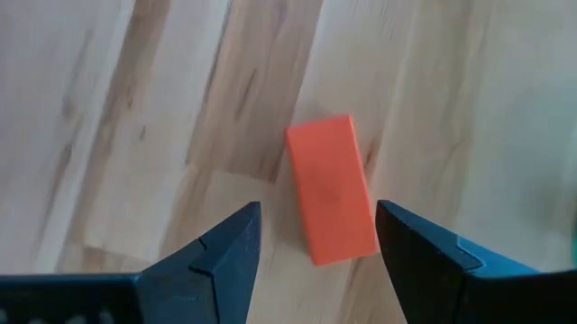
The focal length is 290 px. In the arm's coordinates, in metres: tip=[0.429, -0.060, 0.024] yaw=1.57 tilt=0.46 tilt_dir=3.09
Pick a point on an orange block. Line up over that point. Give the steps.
Orange block: pixel (327, 163)
Going straight down, the gripper lands at: (317, 209)
Gap right in the picture ≈ 0.005 m
Gap up in the picture ≈ 0.020 m
Picture right, in the arm's axes = (cos(yaw), sin(yaw)) = (cos(1.57), sin(1.57)) = (0.001, 1.000)
Picture up, in the arm's axes = (-sin(yaw), cos(yaw)) = (-1.000, 0.001)
Move = gap right × picture right + gap up × picture up = 0.005 × (0.001, 1.000) + 0.020 × (-1.000, 0.001) = (-0.020, 0.005) m
New position = tip + move = (0.429, -0.060) + (-0.020, 0.005) = (0.409, -0.055) m
Length of the move = √((-0.020)² + 0.005²) = 0.021 m
Lined up to begin with (within 0.02 m)? 0.021 ≥ 0.02, so no
